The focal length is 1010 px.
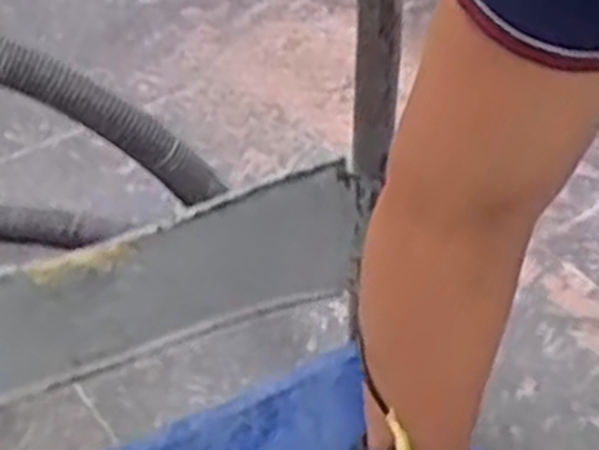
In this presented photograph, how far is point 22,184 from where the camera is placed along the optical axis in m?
1.46

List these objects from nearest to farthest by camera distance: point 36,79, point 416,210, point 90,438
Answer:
point 416,210, point 36,79, point 90,438

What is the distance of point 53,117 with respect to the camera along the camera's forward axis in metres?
1.59

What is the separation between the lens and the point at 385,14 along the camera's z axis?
0.60 meters

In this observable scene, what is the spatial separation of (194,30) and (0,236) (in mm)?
665

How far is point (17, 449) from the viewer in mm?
1117

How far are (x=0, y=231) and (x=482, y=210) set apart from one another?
3.371ft

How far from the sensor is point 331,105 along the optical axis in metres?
1.62

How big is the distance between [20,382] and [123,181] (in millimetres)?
820

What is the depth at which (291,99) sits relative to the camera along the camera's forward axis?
1639 millimetres

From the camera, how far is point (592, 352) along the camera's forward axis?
47.51 inches

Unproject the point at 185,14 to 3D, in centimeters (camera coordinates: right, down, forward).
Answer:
(-21.3, -39.3, 190.1)

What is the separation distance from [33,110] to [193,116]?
0.25 metres

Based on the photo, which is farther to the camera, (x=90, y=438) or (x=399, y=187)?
(x=90, y=438)

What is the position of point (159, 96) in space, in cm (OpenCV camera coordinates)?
(-22.9, -21.0, 166.0)

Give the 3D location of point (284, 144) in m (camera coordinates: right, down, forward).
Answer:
(-0.024, -0.124, 1.552)

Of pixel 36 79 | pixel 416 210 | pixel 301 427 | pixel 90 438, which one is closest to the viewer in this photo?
pixel 416 210

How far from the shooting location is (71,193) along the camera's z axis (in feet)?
4.74

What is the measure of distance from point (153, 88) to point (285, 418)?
1.01 metres

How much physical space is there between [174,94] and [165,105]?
0.04 metres

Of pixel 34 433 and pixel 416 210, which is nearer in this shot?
pixel 416 210

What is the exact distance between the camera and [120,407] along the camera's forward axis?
3.752 ft
